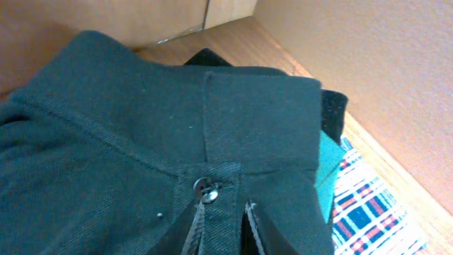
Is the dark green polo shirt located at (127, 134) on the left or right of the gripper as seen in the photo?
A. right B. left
B.
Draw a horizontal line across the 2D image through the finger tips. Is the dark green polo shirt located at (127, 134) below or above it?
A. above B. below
A.
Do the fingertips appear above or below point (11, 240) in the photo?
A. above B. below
A.
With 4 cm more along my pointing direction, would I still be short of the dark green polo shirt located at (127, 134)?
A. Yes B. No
A.
